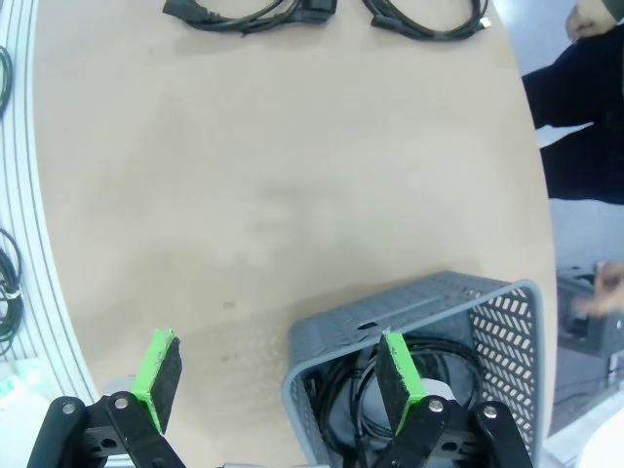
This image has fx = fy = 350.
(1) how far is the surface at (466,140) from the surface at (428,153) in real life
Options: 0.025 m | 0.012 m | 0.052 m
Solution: 0.052 m
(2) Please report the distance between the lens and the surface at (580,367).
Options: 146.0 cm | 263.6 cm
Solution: 146.0 cm
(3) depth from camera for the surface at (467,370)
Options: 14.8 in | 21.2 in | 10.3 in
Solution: 14.8 in
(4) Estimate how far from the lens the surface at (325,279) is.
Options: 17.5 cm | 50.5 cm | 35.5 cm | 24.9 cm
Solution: 35.5 cm
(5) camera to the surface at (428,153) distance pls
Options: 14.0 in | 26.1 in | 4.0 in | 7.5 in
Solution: 14.0 in
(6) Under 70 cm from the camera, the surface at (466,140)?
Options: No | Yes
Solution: Yes
